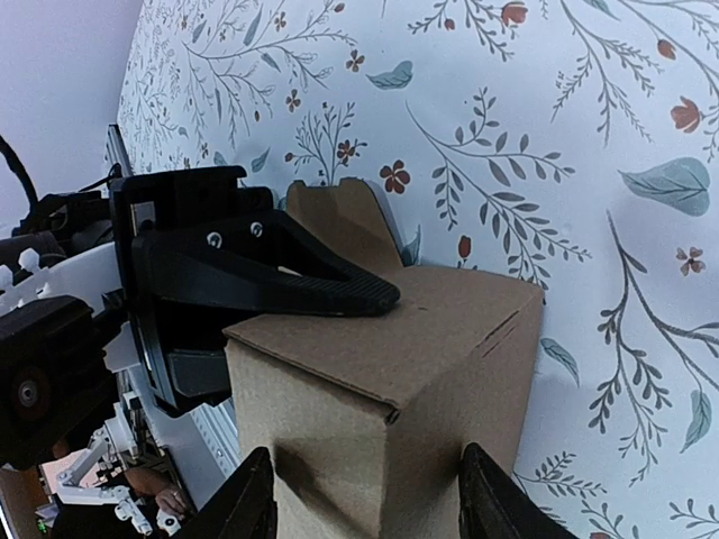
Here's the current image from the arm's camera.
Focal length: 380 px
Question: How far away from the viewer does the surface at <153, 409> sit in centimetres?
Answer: 66.9

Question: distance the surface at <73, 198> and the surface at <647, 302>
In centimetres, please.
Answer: 31.6

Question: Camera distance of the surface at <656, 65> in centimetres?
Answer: 9.2

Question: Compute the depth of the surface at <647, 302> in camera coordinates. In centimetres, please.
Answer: 11.1

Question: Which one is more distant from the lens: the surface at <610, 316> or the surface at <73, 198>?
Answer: surface at <73, 198>

